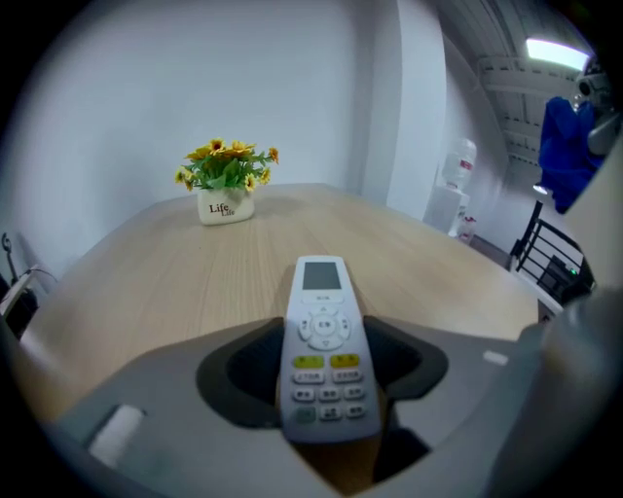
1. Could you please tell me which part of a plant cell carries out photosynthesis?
The chloroplast
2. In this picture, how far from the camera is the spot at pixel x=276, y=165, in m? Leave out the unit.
0.742
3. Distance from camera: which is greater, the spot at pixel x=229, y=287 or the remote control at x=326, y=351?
spot at pixel x=229, y=287
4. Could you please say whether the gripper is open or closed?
Partly open, around the remote control
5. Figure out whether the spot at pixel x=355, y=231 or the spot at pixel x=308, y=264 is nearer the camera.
spot at pixel x=308, y=264
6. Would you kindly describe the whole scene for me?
A gripper is at the near end of a light wooden table, with a white remote control between its dark fingertips. A white pot of yellow flowers stands farther back on the table near a pale wall. On the right, the room continues past a white pillar, with a water dispenser and a bright ceiling light in view.
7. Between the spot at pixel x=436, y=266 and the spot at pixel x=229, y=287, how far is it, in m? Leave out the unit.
0.273
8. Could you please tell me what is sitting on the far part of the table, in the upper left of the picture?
It is a white pot of yellow artificial-looking flowers with the word "Life" on it.
